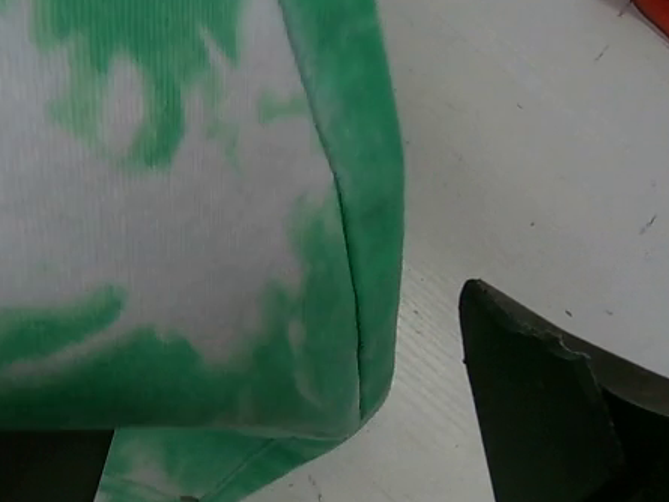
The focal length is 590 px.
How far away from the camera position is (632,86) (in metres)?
0.340

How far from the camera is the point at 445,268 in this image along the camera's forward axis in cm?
32.0

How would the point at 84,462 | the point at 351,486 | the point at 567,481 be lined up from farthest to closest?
1. the point at 351,486
2. the point at 84,462
3. the point at 567,481

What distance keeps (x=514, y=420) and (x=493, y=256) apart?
0.720 ft

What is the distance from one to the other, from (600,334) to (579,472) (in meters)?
0.259

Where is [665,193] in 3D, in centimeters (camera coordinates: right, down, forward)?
(18.7, -3.3, 33.1)

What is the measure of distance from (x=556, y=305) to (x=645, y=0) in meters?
0.188

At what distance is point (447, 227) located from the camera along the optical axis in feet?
1.063

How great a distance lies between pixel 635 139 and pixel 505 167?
3.08 inches

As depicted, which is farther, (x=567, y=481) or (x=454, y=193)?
(x=454, y=193)

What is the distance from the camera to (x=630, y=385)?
0.083m

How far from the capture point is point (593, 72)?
1.118 feet

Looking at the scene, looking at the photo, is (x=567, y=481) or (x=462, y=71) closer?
(x=567, y=481)

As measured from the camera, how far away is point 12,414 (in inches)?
3.43

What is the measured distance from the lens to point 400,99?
1.096 feet

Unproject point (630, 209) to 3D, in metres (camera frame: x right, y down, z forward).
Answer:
(0.165, -0.023, 0.329)

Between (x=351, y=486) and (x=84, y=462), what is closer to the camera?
(x=84, y=462)

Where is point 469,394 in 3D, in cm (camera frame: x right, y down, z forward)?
(7.0, 7.5, 31.0)

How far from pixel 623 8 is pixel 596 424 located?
0.347 m

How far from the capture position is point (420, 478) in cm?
30.3

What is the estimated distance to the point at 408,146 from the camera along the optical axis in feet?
1.083

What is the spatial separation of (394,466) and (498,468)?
0.193m

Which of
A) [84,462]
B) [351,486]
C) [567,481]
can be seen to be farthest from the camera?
[351,486]
